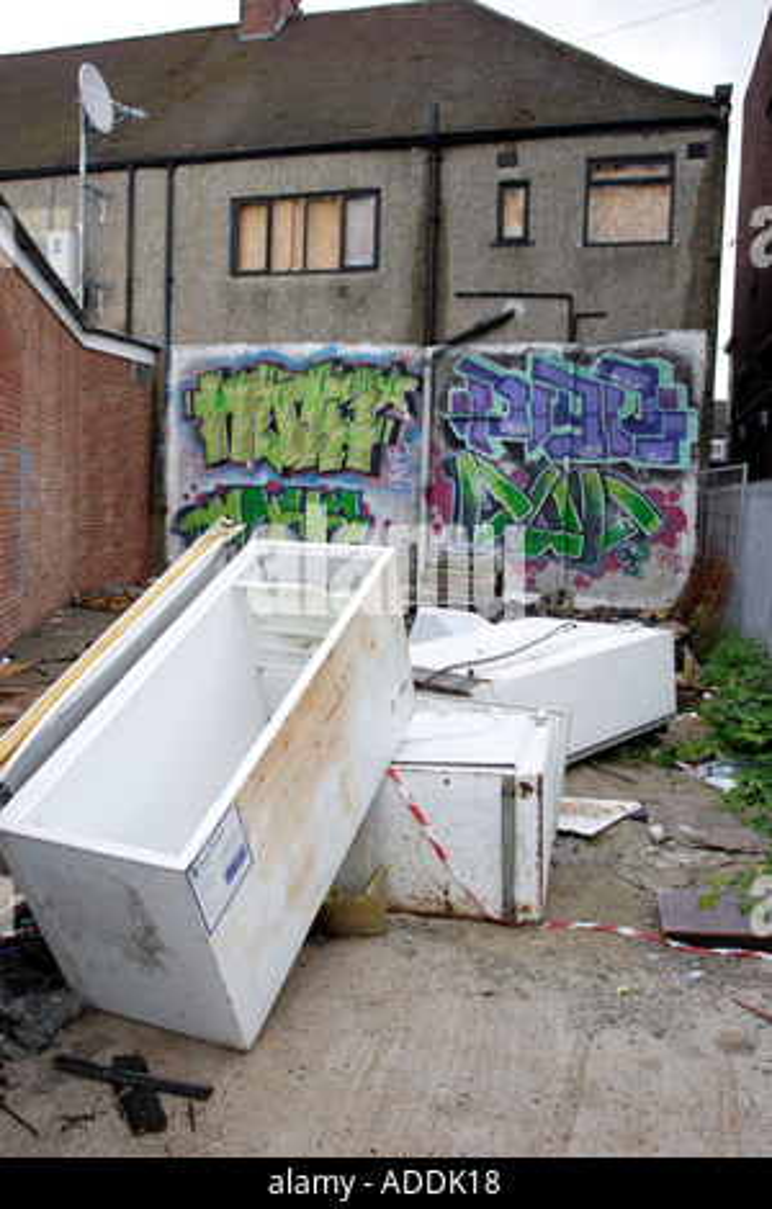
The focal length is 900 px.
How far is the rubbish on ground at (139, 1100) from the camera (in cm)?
266.4
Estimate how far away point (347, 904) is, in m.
3.707
